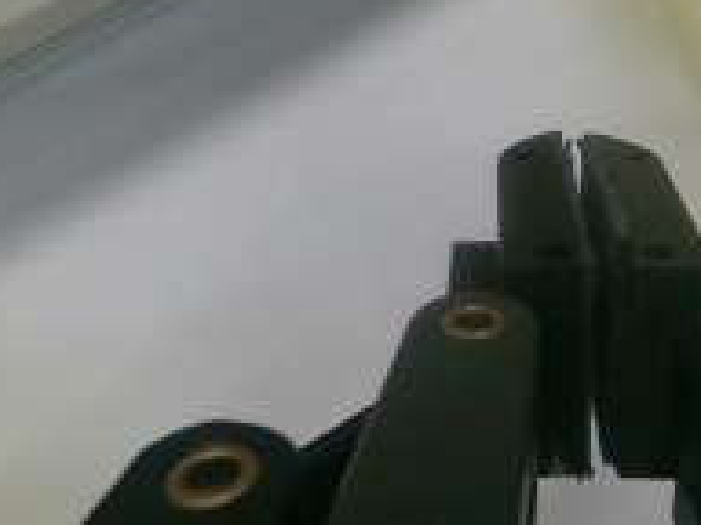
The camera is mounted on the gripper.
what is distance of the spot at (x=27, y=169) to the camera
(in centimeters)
About 19.4 cm.

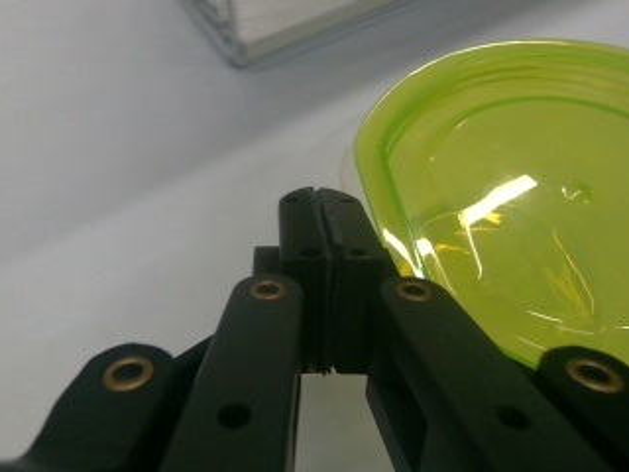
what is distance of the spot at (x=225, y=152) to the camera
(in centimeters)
About 18.3 cm.

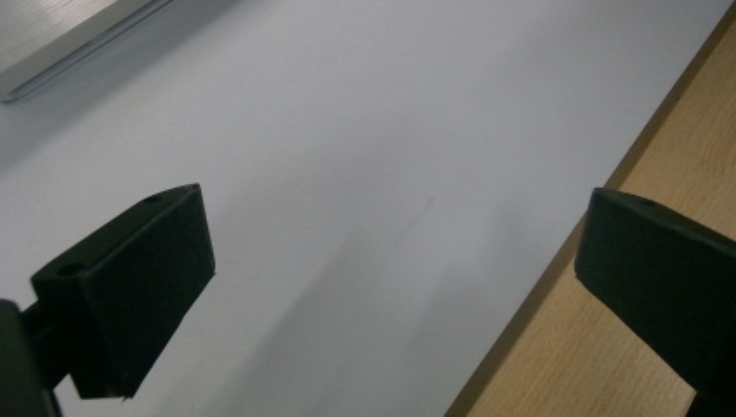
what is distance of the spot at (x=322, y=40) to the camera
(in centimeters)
About 19.4 cm.

